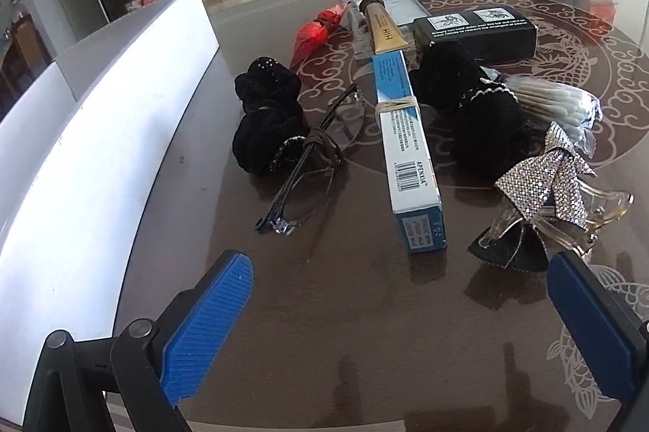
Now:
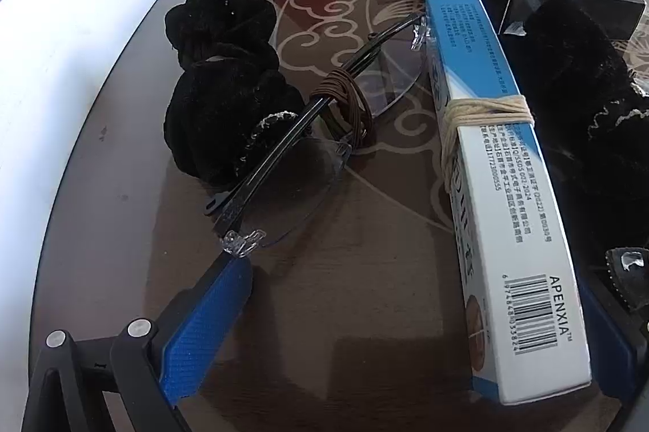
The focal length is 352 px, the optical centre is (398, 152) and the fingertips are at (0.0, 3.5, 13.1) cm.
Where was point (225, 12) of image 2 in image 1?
[269, 80]
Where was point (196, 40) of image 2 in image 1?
[252, 96]
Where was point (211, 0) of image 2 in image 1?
[262, 72]
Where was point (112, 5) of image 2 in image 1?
[175, 79]
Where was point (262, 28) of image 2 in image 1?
[291, 90]
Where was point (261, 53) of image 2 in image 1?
[289, 105]
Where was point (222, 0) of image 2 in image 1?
[270, 72]
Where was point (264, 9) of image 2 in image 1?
[294, 78]
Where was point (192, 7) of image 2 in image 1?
[250, 76]
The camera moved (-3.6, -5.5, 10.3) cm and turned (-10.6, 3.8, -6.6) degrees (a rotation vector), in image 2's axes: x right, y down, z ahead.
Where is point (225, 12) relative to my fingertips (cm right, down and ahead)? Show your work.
Same point in image 1: (269, 80)
Lens distortion: too large to triangulate
Depth by eye ≈ 14.1 cm
Right of the camera ≈ -8.1 cm
Down from the camera ≈ -6.5 cm
From the fingertips = (right, down, depth) - fingertips = (-8.1, -6.5, 14.1) - (0.0, 3.5, 13.1) = (-8.1, -10.0, 1.0) cm
Between the fingers? no
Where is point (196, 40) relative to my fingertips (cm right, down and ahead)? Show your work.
Same point in image 1: (252, 96)
Lens distortion: too large to triangulate
Depth by eye ≈ 13.9 cm
Right of the camera ≈ -9.4 cm
Down from the camera ≈ -5.3 cm
From the fingertips = (right, down, depth) - fingertips = (-9.4, -5.3, 13.9) - (0.0, 3.5, 13.1) = (-9.4, -8.8, 0.8) cm
Between the fingers? no
